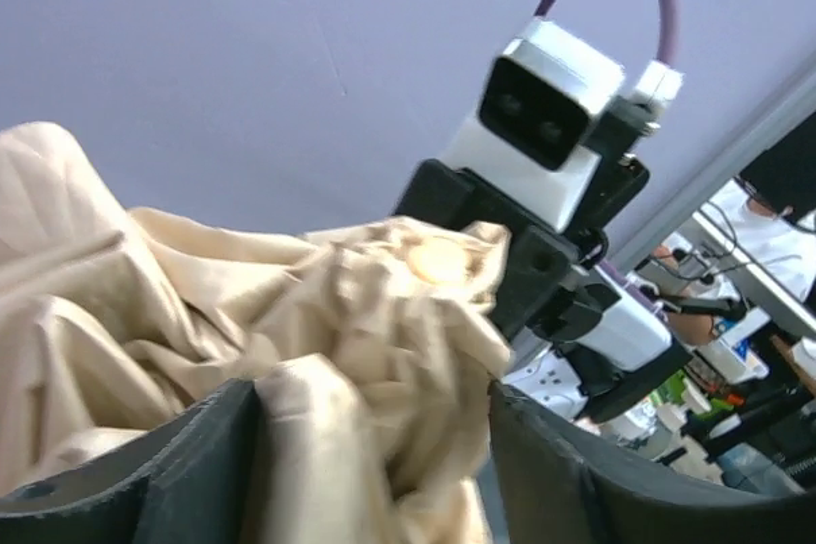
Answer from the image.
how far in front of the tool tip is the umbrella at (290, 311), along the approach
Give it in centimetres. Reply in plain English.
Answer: The forward distance from the fingertips along the gripper's axis to the umbrella at (290, 311) is 1.2cm.
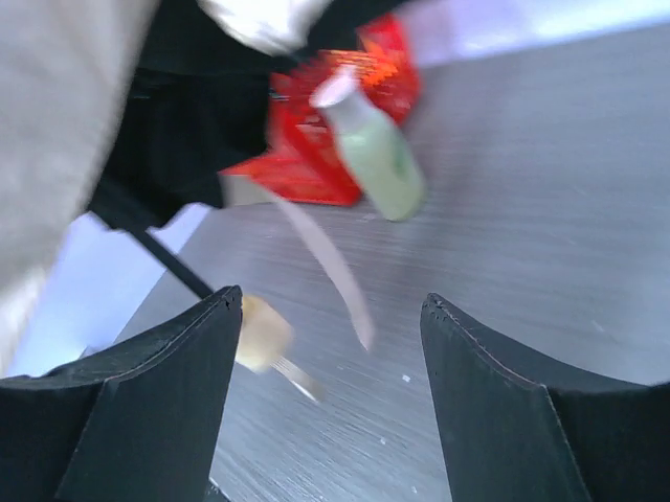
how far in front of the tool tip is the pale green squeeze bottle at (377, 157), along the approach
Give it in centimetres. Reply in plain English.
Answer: The forward distance from the fingertips along the gripper's axis to the pale green squeeze bottle at (377, 157) is 29.1cm.
